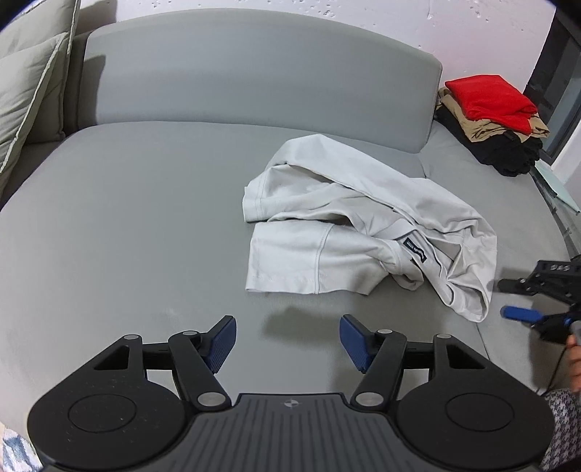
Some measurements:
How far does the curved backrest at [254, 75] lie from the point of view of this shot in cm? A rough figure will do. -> Maybe 45 cm.
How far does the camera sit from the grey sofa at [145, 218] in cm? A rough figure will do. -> 30 cm, roughly.
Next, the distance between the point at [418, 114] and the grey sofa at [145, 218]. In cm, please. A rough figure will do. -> Approximately 56 cm.
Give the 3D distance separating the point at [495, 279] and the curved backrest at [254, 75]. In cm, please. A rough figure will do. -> Best guess: 55 cm.
